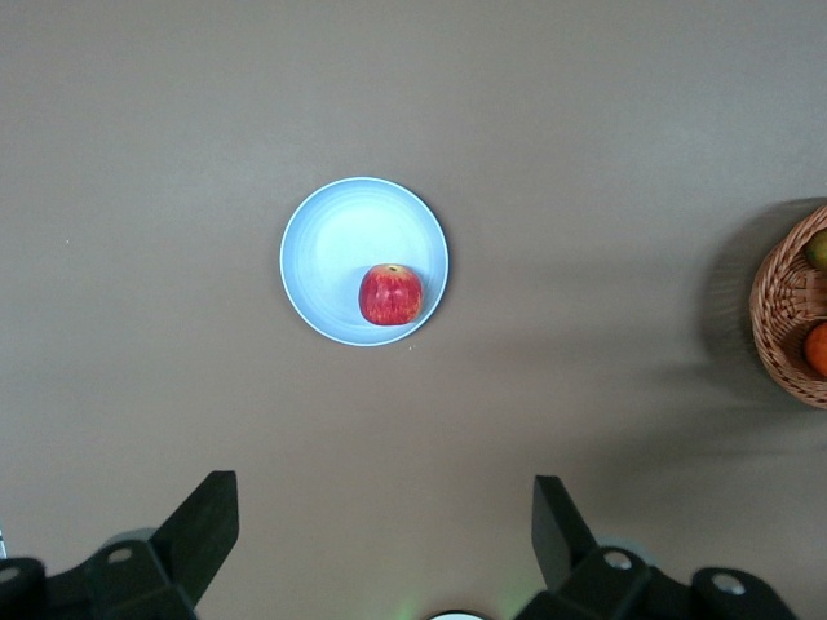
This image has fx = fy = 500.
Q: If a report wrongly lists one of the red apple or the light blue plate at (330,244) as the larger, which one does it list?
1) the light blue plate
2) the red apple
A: 2
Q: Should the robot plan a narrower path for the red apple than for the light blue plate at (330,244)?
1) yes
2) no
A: 1
